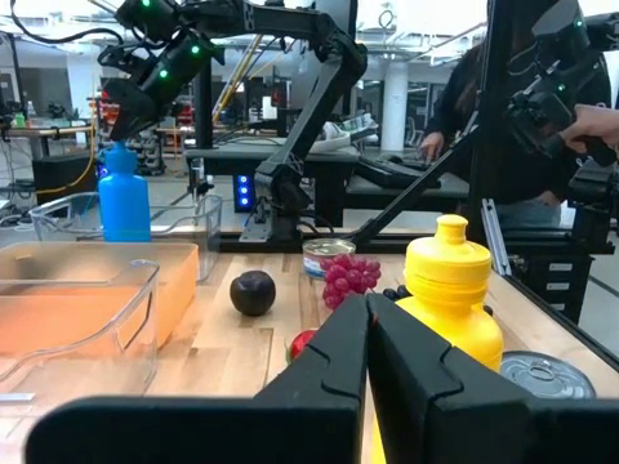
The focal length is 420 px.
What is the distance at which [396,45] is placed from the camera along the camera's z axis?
14.363ft

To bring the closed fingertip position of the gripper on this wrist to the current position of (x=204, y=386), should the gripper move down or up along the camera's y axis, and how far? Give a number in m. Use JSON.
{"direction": "down", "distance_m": 0.127}

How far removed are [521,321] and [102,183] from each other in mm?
648

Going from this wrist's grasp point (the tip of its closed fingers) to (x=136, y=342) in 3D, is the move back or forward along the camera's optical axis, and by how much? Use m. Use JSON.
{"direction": "forward", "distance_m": 0.260}

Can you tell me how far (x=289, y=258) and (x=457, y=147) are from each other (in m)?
0.362

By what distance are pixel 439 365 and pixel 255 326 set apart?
18.31 inches

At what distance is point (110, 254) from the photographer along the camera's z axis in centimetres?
60.4

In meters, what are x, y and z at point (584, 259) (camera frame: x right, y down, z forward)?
(0.537, 0.054, 0.785)

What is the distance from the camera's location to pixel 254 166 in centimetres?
113.5

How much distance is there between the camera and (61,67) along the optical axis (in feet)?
15.736

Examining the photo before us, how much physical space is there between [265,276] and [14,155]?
18.200ft

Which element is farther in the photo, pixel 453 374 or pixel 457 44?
pixel 457 44

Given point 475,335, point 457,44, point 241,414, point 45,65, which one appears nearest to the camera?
point 241,414

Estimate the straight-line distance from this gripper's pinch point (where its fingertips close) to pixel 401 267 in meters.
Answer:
0.623

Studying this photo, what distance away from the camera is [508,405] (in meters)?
0.039

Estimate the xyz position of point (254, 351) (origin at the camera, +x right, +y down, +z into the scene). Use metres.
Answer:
(-0.060, 0.131, 0.459)

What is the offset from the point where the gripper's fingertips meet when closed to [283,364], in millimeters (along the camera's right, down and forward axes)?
(-42, 118, 328)

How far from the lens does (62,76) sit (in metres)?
4.823

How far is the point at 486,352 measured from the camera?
9.07 inches

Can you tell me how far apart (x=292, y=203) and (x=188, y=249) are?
0.230m

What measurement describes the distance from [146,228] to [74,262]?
131mm

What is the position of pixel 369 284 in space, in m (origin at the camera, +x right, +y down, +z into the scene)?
(0.080, 0.070, 0.553)

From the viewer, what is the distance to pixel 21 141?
16.068 feet

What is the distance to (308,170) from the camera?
110.3cm

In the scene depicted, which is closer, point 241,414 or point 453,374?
point 241,414

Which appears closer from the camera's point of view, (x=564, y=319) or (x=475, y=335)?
(x=475, y=335)

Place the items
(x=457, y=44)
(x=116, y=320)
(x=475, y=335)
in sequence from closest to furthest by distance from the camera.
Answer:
(x=475, y=335), (x=116, y=320), (x=457, y=44)
